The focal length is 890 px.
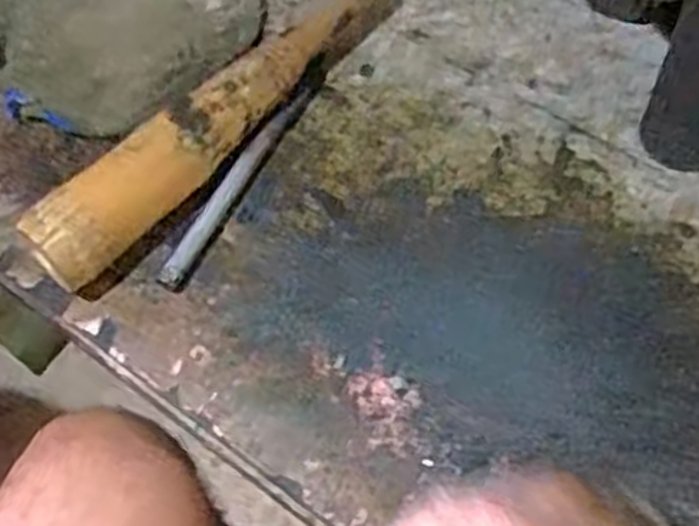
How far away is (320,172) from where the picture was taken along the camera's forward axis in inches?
21.85

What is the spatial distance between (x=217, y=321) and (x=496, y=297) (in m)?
0.161

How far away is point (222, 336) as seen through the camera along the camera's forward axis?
1.655 feet

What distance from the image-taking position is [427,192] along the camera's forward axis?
546 millimetres

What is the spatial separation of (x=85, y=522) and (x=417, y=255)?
23.8 centimetres

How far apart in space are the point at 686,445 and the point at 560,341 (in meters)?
0.085

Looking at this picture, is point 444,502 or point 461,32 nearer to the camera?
point 444,502

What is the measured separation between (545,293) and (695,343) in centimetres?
8.6

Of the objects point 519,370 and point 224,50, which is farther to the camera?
point 224,50

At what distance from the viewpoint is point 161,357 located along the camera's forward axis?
49.7 centimetres

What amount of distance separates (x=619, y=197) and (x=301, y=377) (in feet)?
0.727

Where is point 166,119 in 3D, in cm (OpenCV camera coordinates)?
(-10.6, -8.3, 51.8)

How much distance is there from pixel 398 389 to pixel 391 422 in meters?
0.019

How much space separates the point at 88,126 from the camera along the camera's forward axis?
570mm

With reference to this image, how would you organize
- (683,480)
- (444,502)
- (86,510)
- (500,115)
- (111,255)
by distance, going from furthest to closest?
(500,115)
(111,255)
(683,480)
(86,510)
(444,502)

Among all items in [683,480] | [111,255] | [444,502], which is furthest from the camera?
[111,255]

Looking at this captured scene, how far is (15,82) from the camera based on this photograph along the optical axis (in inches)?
22.85

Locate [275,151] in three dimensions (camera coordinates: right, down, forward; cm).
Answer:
(-4.6, -7.0, 55.9)

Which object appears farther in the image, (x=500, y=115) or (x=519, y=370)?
(x=500, y=115)

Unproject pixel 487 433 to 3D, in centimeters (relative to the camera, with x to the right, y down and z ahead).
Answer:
(7.4, 9.1, 47.3)

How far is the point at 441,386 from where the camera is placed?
1.596ft

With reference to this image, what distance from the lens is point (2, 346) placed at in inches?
43.05

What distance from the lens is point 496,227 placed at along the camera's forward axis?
0.532m
